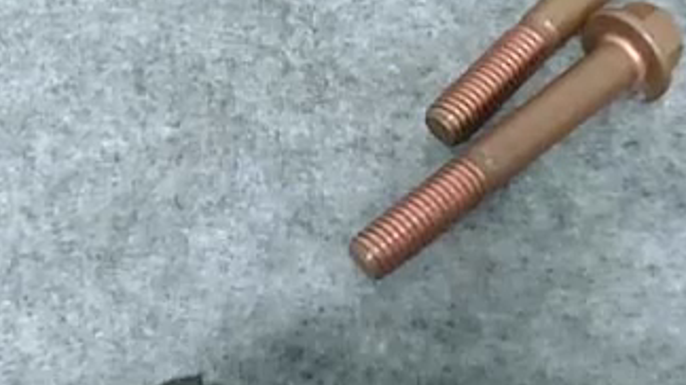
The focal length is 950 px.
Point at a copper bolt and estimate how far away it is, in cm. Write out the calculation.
Position in the image: (634, 43)
Edges: (394, 270), (670, 16)
Size in the image = √((670 - 394)² + (270 - 16)²) = 375 px
Actual size ≈ 7.1 cm
Depth = focal length · actual size / size in the image = 950 · 7.1 / 375 = 18.0 cm
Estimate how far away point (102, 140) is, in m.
0.19
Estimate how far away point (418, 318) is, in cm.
17.5
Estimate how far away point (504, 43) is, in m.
0.19
